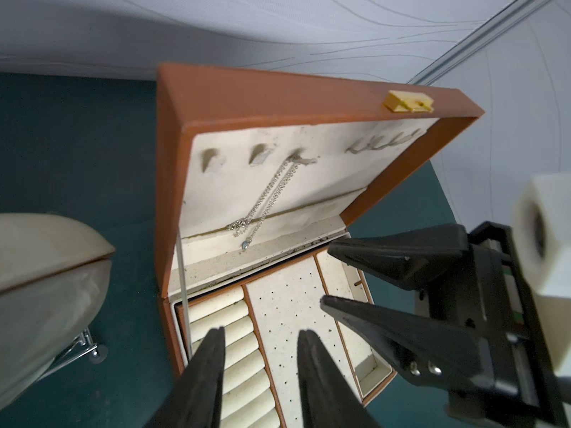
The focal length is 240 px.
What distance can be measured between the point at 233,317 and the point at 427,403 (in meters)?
0.376

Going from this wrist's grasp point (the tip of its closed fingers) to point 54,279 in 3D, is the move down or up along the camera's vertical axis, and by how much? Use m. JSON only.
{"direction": "up", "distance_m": 0.025}

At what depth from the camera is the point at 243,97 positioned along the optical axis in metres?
0.078

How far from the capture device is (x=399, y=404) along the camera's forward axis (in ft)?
1.218

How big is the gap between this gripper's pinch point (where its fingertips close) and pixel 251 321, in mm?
135

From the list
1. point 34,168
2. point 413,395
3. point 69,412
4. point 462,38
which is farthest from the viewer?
point 462,38

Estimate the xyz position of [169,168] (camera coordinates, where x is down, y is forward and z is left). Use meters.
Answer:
(-0.015, 0.080, 0.041)

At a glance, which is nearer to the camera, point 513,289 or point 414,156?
point 513,289

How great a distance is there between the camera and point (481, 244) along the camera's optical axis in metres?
0.157

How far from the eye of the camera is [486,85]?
544mm

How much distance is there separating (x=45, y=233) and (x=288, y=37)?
366 mm

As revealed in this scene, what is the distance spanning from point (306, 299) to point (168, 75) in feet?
0.762

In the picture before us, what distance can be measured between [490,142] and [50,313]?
735mm

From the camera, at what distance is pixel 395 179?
25.7 centimetres

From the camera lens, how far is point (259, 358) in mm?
216

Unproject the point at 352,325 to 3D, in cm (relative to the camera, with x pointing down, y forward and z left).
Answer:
(6.6, 16.0, -4.2)

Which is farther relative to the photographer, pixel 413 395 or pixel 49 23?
pixel 413 395

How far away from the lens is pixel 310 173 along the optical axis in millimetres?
174

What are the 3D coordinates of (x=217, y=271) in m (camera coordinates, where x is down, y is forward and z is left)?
(0.049, 0.214, 0.063)

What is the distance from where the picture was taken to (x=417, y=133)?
0.700 ft

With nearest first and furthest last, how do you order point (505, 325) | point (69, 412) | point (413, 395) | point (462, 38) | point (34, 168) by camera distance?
point (505, 325), point (69, 412), point (34, 168), point (413, 395), point (462, 38)

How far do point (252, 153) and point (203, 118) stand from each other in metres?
0.054

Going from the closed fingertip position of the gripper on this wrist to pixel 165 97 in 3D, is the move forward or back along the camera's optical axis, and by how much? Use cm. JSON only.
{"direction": "back", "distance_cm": 2.9}

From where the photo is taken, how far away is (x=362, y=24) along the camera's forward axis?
0.378m

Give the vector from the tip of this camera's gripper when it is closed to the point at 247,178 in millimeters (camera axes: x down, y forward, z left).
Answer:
(-67, 40, 13)

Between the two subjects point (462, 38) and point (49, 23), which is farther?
point (462, 38)

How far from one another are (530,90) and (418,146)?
470mm
